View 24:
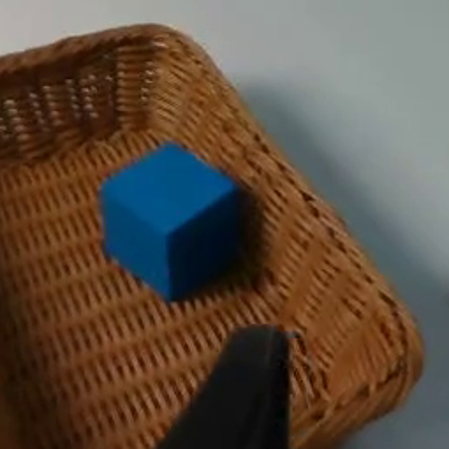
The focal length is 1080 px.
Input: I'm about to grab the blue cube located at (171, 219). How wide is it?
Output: Roughly 8.0 cm.
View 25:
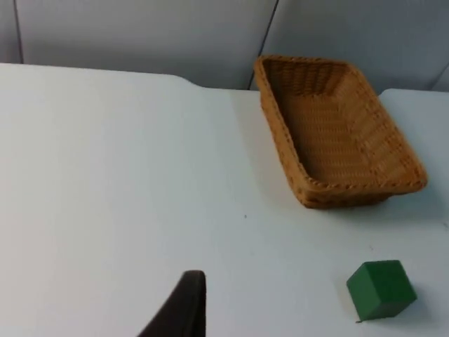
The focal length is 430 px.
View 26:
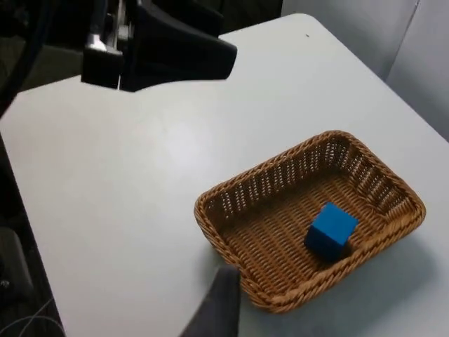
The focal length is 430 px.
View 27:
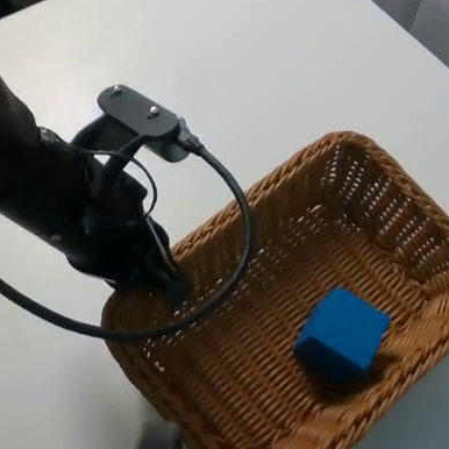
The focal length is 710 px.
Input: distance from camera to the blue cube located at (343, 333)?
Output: It's 55.2 cm away.
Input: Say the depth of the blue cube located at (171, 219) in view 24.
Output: I'd estimate 52.9 cm.
